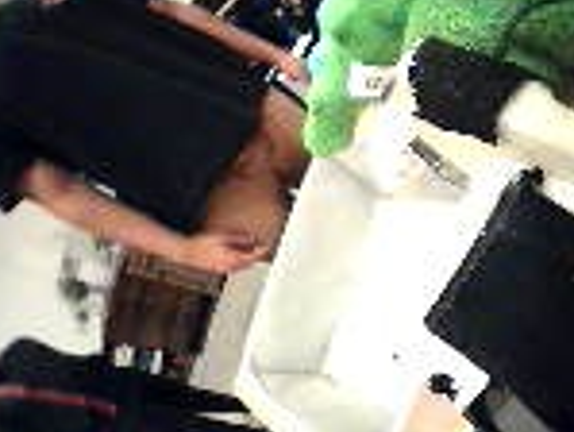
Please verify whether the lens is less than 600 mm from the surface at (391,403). yes
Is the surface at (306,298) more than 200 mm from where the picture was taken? yes
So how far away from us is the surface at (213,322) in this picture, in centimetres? about 240.6 cm
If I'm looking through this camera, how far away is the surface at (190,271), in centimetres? about 232.8 cm
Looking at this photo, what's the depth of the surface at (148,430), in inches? about 39.0 in
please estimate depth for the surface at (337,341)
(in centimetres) about 44.4 cm
